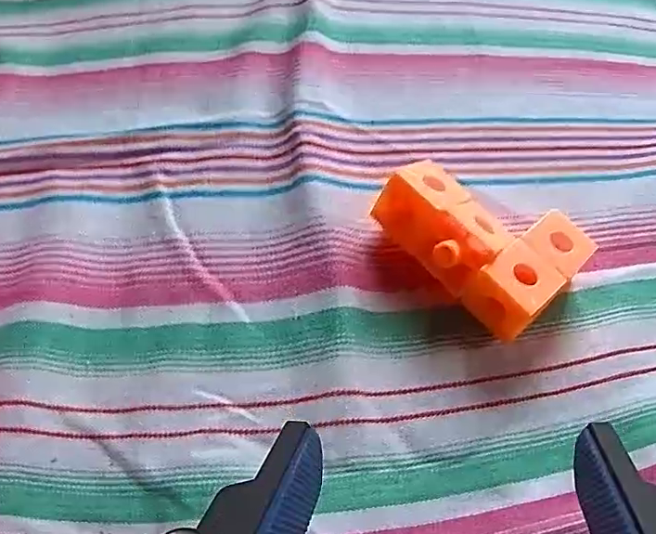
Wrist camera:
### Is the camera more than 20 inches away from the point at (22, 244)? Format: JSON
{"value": false}

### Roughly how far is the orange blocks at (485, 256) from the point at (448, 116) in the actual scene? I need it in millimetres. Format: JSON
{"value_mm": 77}

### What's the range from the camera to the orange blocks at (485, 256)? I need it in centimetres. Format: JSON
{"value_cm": 16}

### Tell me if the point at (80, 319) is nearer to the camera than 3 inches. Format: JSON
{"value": false}

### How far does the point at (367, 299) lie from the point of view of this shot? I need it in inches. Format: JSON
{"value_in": 7}

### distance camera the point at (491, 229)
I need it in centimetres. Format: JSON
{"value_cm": 16}

